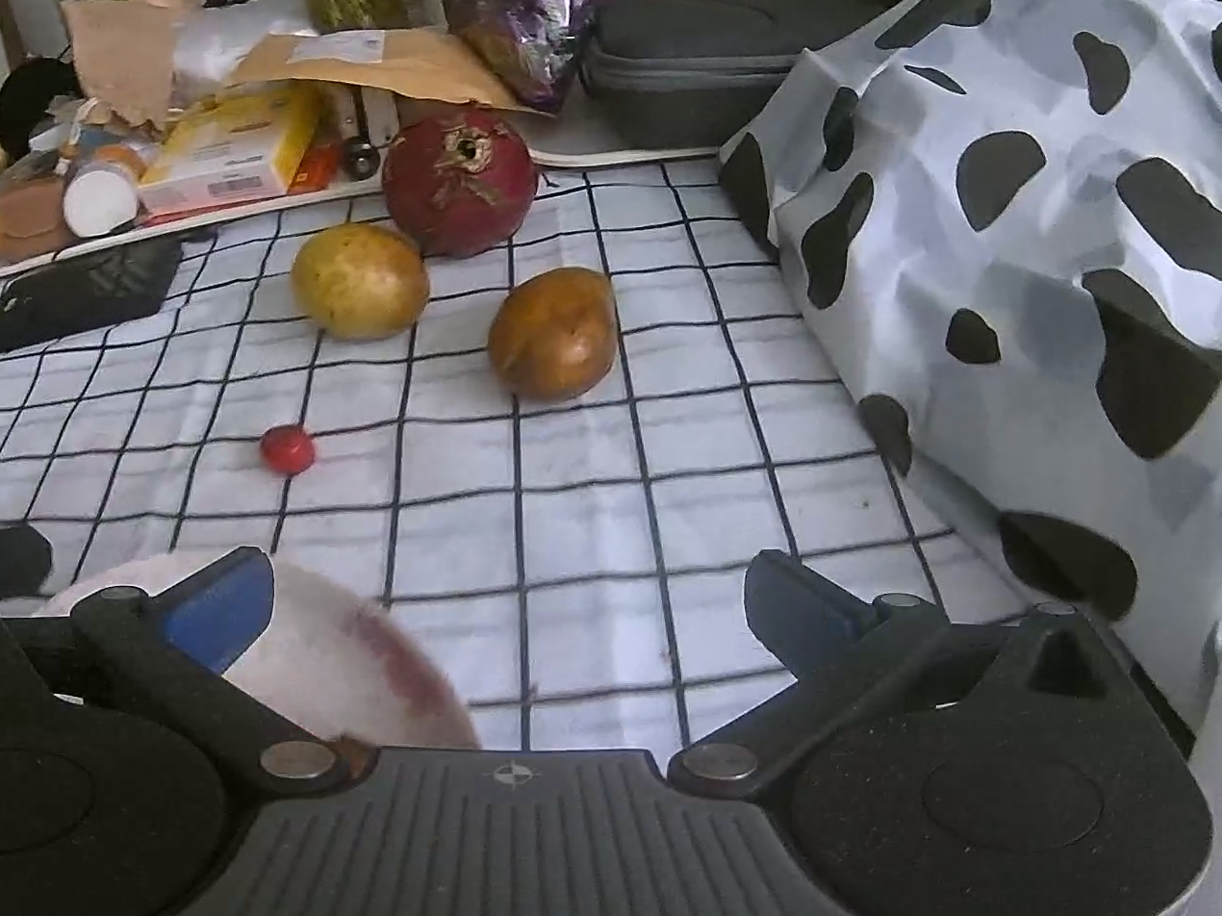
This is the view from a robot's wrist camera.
Treating the picture as a map oriented with north at the top, which is further south: the dark red fruit located at [459, 177] or the brown fruit located at [555, 329]?
1) the brown fruit
2) the dark red fruit
=> 1
If objects in the photo were listed from top to bottom, which of the brown fruit located at [555, 329] or the dark red fruit located at [459, 177] would come later?
1) the brown fruit
2) the dark red fruit
=> 1
